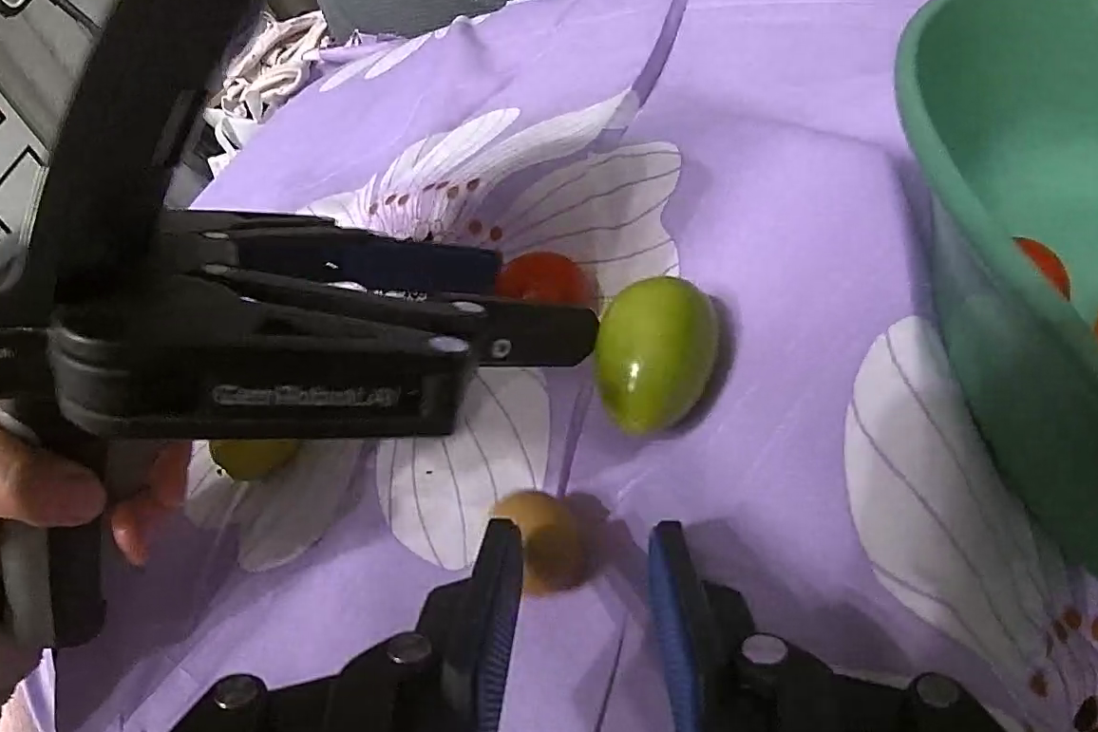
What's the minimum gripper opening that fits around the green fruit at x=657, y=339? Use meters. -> 0.031 meters, roughly.
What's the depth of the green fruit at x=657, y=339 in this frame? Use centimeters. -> Its depth is about 14.2 centimeters.
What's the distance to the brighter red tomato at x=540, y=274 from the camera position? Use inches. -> Roughly 7.2 inches from the viewpoint.
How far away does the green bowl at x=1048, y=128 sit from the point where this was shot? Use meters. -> Maybe 0.140 meters.
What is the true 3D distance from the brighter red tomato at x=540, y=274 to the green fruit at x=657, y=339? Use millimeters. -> I get 58 millimeters.
